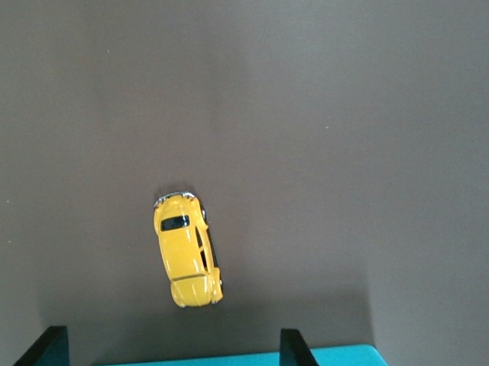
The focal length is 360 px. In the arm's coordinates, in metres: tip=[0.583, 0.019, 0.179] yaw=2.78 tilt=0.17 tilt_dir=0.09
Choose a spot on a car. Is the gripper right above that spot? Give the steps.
Car: at (187, 253)
Spot straight below the gripper: (217, 232)
Offset right in the picture ~ -0.023 m
Offset up in the picture ~ -0.011 m
Picture right, in the arm's axes = (cos(yaw), sin(yaw)) = (cos(2.78), sin(2.78)) = (-0.935, 0.354)
Picture up, in the arm's axes = (-sin(yaw), cos(yaw)) = (-0.354, -0.935)
Move = offset right * picture right + offset up * picture up = -0.023 * (-0.935, 0.354) + (-0.011) * (-0.354, -0.935) = (0.025, 0.002) m
Goal = tip + move = (0.583, 0.019) + (0.025, 0.002) = (0.608, 0.021) m
Distance to move = sqrt(0.025**2 + 0.002**2) = 0.025 m
Lined up (within 0.02 m)? 0.025 >= 0.02, so no
